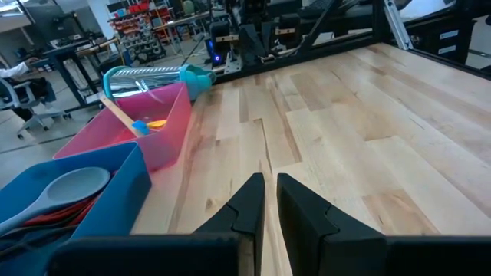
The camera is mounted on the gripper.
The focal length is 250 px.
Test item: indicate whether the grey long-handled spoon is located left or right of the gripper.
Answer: left
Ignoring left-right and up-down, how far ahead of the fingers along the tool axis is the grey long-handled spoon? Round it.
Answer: 0.18 metres
